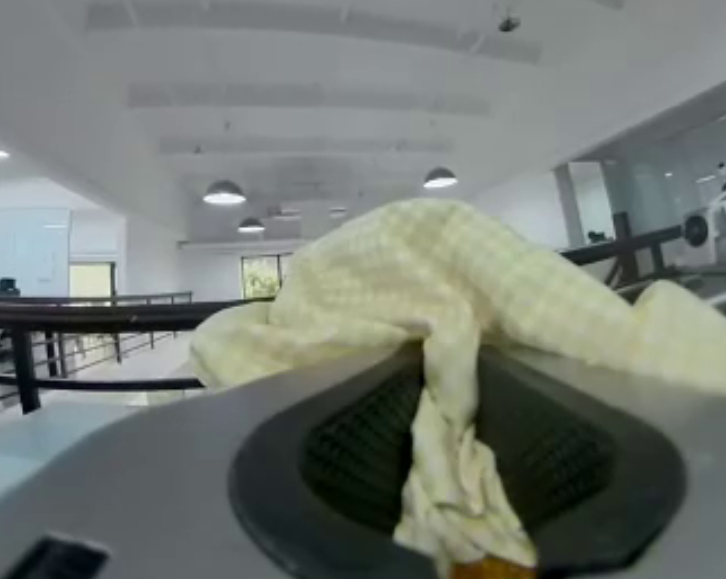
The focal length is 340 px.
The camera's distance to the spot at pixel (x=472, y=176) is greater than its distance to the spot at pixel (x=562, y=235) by 6 ft.
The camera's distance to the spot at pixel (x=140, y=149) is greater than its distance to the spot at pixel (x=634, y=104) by 7 ft.
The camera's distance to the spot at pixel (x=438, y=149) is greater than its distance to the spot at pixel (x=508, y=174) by 4 ft.
